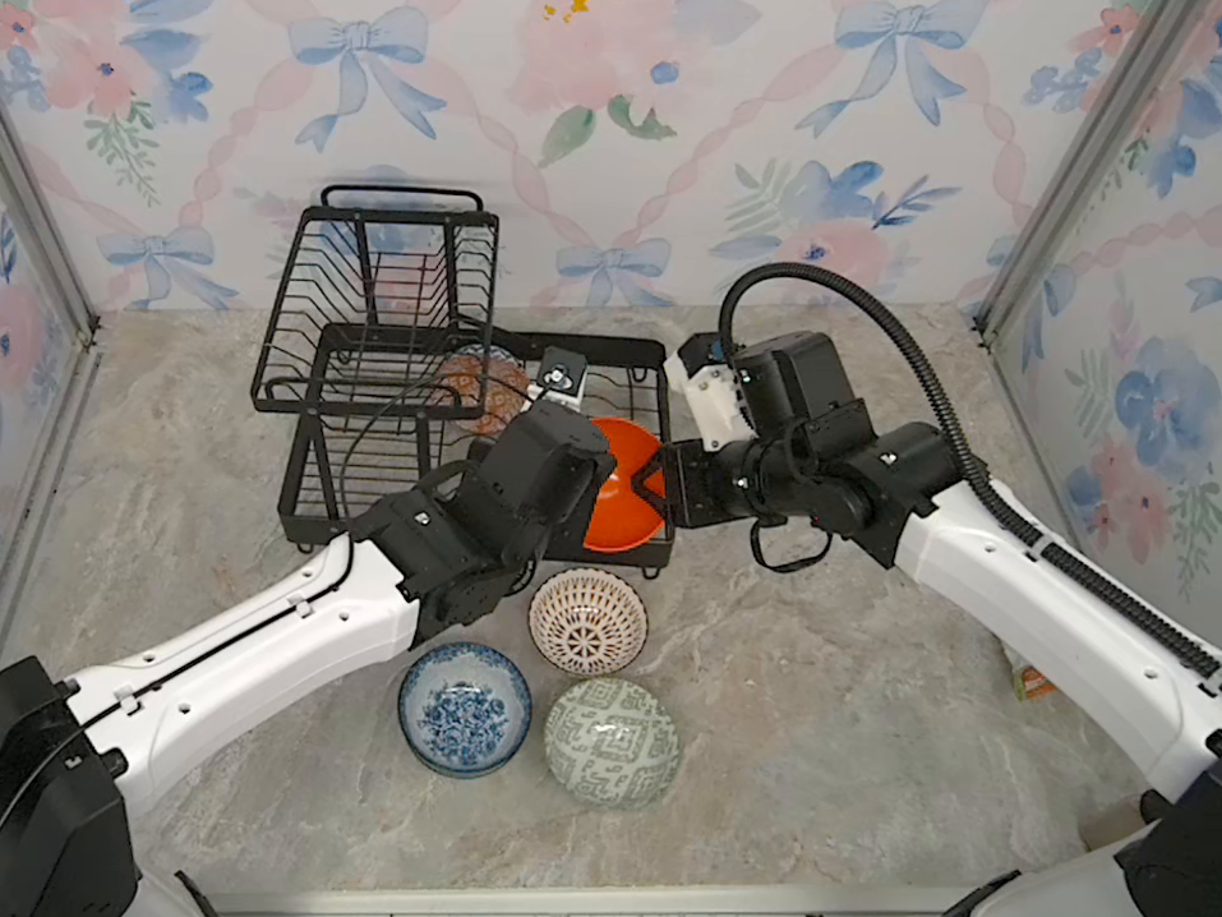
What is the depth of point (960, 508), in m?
0.54
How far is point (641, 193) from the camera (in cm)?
112.8
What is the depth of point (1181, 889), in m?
0.45
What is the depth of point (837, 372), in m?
0.62
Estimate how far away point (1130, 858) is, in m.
0.47
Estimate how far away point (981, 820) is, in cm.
84.5
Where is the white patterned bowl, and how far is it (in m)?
(581, 621), 0.948 m
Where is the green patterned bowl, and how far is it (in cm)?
(612, 743), 87.3 cm
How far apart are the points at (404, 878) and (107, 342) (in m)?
0.76
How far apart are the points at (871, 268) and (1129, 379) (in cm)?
31.6
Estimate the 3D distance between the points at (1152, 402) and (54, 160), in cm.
121.4
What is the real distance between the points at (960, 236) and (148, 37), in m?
0.97
